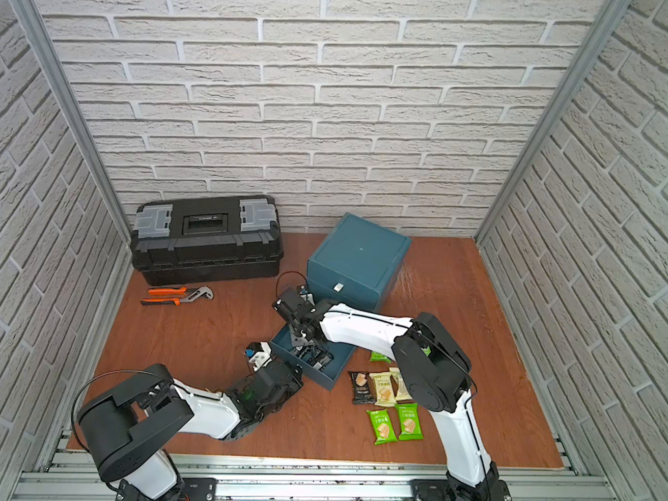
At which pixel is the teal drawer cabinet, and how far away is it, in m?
(358, 260), 0.878 m
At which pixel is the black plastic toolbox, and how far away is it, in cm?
(198, 240), 98.7 cm
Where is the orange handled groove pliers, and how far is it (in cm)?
(183, 294), 107.3 cm
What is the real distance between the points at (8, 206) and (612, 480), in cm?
135.4
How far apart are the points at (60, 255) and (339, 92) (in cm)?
79.3
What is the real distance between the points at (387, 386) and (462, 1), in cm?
85.2
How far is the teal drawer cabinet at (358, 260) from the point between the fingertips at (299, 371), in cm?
30.6
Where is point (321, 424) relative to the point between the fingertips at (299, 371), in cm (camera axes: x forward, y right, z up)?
-4.5, 4.8, -11.1
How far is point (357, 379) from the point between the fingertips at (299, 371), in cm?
14.3
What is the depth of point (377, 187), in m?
1.128
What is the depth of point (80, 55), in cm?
83.8
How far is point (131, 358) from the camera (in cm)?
95.7
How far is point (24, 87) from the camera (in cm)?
76.9
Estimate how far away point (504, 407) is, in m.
0.887
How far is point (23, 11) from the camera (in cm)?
74.6
